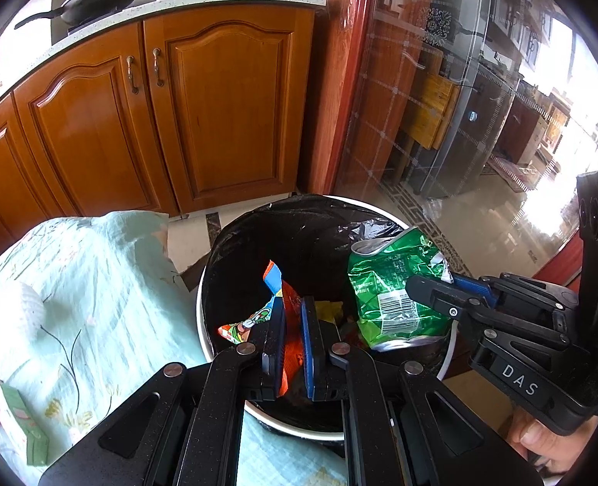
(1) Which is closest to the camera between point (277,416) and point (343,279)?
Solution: point (277,416)
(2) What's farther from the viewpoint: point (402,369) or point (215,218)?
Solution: point (215,218)
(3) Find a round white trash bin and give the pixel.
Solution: (204,339)
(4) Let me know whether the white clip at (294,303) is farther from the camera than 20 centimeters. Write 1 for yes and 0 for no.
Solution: not in view
